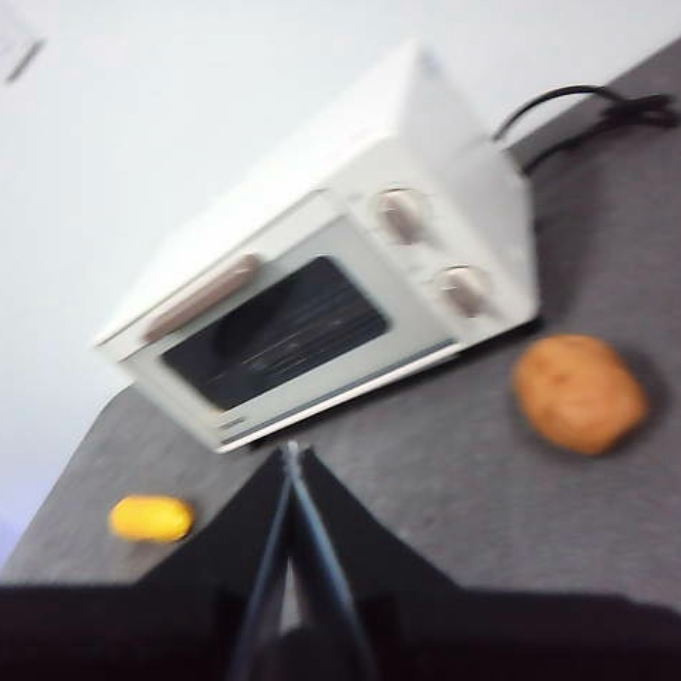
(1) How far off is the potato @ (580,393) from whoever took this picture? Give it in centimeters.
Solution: 36.5 cm.
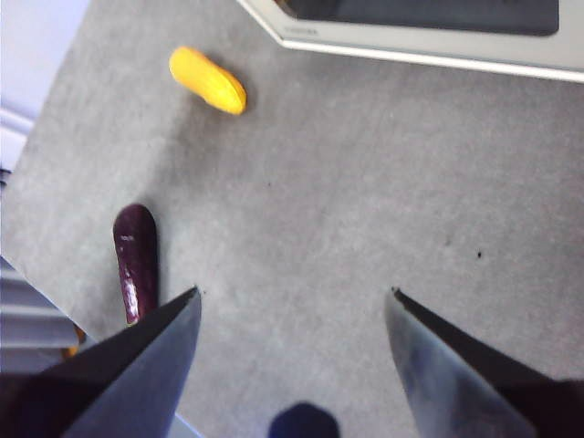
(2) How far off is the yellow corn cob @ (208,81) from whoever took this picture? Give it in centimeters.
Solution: 46.0 cm.
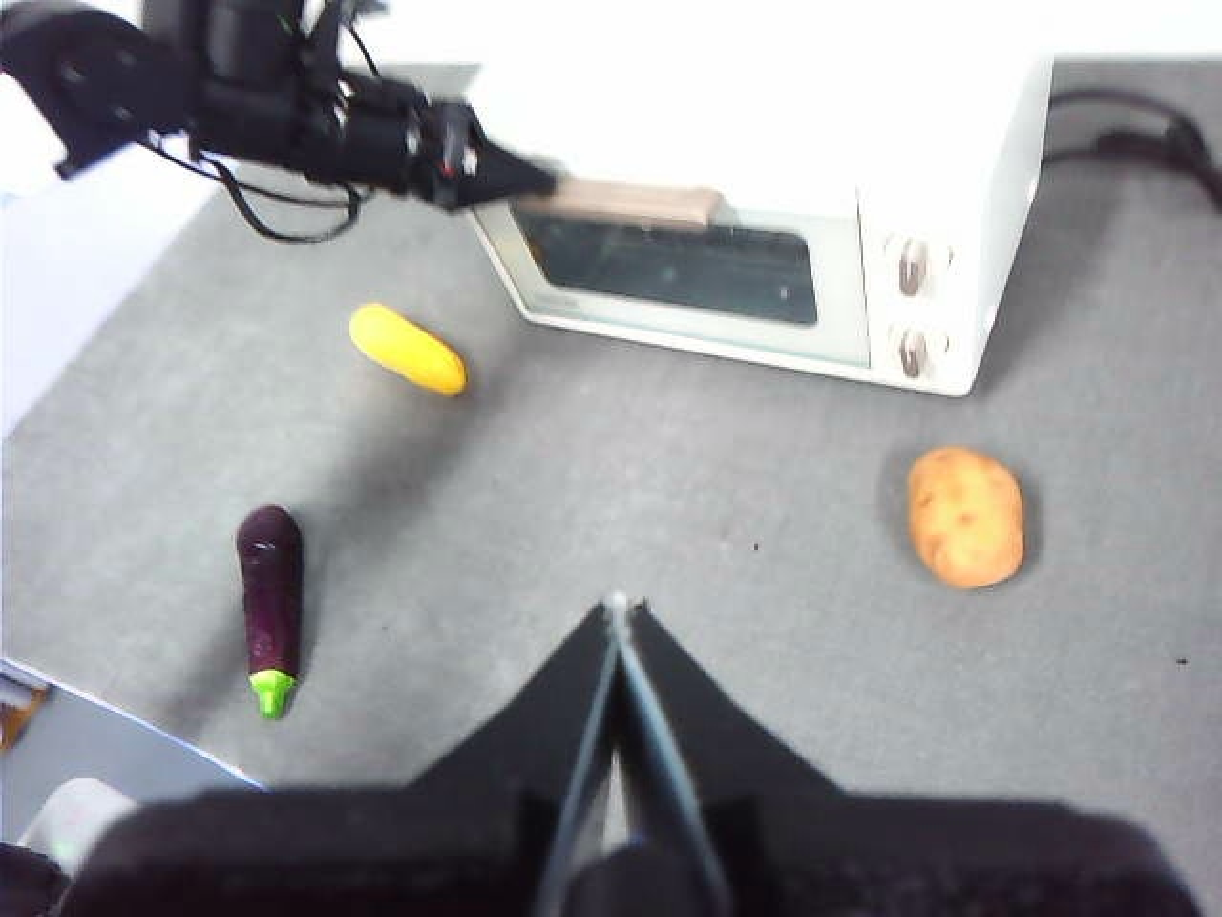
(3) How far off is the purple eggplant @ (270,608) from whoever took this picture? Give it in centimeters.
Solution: 61.9 cm.
